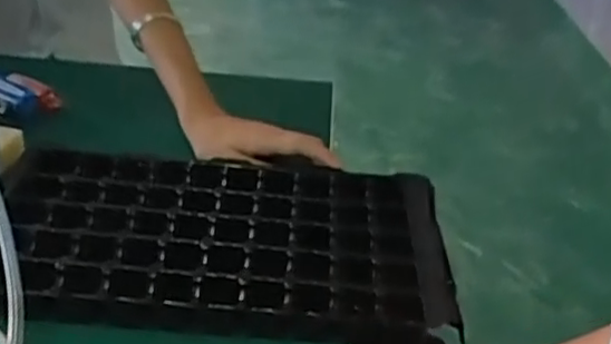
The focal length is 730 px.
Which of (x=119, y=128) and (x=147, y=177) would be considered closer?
(x=147, y=177)

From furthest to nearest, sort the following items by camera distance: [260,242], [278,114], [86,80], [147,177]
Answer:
[278,114], [86,80], [147,177], [260,242]

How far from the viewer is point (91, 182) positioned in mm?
621

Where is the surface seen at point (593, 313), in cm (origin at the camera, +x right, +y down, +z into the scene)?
(64.8, 31.8, 162.8)

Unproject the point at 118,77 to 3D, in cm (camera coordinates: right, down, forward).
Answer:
(-20.8, -10.5, 81.4)

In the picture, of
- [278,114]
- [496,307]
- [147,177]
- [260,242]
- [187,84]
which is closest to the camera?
[260,242]

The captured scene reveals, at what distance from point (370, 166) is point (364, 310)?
6.108 ft

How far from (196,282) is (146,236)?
7.0 centimetres

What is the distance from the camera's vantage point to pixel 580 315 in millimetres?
1602

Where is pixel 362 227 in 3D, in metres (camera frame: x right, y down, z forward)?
(0.047, 0.046, 0.597)

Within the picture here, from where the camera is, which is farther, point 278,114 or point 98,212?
point 278,114

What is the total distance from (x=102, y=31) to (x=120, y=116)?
0.331m

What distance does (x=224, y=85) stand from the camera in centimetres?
90.6

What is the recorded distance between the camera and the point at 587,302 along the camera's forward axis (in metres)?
1.642

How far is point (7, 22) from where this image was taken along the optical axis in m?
1.058

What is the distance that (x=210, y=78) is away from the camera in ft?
2.952

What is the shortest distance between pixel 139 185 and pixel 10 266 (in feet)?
0.593

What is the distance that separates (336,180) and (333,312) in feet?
0.506

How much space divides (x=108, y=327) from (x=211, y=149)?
233 millimetres

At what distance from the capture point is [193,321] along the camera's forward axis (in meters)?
0.506

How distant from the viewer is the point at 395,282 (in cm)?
55.1

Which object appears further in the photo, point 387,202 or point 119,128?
point 119,128

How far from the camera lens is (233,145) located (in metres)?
0.680
